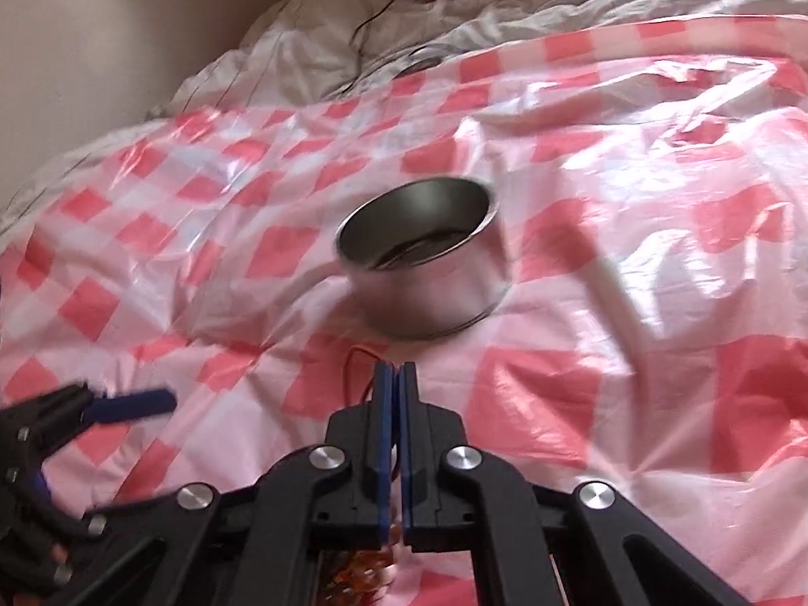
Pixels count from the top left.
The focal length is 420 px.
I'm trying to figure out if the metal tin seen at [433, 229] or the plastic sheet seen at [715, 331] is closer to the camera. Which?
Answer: the plastic sheet
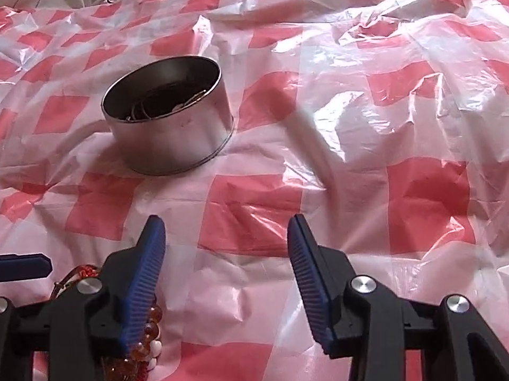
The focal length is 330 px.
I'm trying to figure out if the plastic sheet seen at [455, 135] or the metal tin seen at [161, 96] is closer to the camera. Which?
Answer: the plastic sheet
